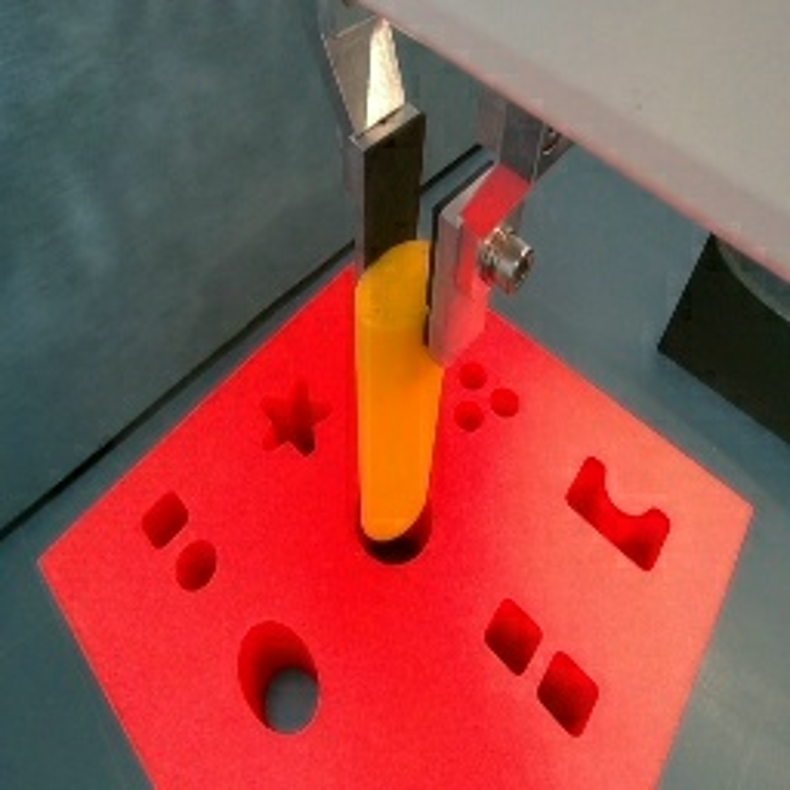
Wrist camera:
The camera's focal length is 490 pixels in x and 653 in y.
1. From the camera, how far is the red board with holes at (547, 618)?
196 millimetres.
